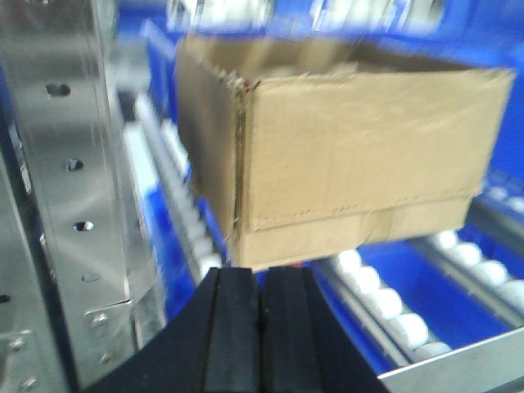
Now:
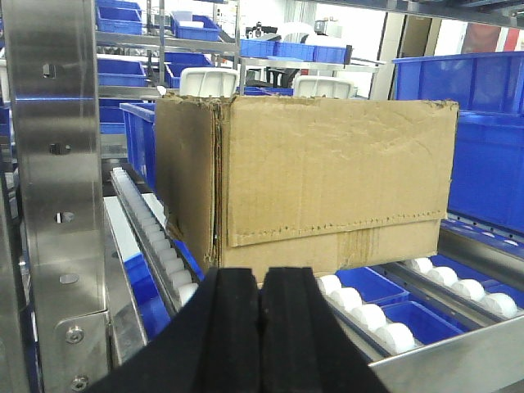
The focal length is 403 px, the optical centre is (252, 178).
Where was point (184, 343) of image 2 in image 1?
on the gripper
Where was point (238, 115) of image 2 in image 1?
[262, 101]
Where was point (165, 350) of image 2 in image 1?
on the gripper
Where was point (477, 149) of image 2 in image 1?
[522, 102]
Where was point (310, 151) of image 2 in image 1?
[339, 135]
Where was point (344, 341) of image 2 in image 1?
on the gripper
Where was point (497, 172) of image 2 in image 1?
out of view
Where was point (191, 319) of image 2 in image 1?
on the gripper
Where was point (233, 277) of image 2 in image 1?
on the gripper
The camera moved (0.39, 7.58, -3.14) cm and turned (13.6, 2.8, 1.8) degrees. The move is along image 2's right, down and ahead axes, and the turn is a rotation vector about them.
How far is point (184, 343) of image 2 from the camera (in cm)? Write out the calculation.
In image 1: it moves with the camera, so can't triangulate
Depth ≈ 7.7 cm
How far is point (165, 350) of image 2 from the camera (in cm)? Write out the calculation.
In image 1: it moves with the camera, so can't triangulate
Depth ≈ 7.5 cm
